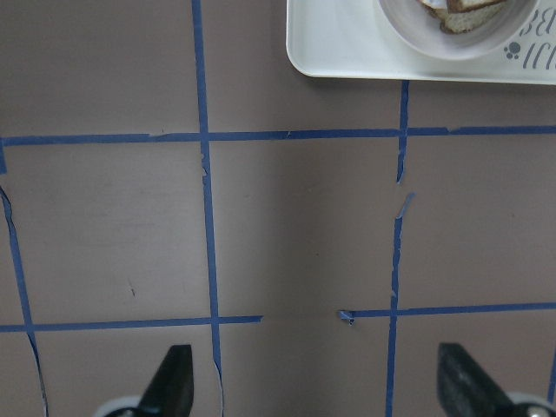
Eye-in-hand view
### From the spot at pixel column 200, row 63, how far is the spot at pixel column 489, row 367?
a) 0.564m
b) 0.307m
a

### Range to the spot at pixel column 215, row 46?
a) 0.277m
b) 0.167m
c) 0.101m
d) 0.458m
d

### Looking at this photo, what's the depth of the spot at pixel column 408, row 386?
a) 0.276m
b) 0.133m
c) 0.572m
c

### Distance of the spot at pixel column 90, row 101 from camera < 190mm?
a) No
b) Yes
a

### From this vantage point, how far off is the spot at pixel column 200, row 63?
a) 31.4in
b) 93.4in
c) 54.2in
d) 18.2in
d

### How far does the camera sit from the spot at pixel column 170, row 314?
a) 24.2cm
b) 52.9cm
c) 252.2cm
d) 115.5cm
b

